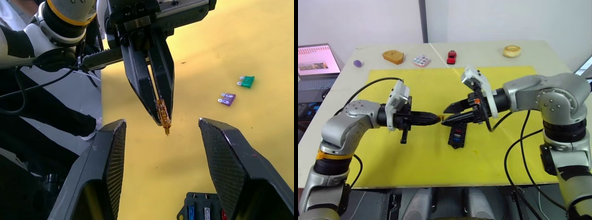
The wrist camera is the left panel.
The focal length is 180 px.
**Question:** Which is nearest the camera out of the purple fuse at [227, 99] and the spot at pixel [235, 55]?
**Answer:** the purple fuse at [227, 99]

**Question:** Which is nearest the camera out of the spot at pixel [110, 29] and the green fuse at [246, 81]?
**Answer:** the spot at pixel [110, 29]

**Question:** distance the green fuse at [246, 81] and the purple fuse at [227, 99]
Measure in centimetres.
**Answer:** 3.8 centimetres

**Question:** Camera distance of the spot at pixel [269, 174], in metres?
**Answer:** 0.058 metres

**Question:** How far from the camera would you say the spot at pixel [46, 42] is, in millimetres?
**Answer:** 260 millimetres

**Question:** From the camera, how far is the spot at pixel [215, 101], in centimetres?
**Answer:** 25.2 centimetres

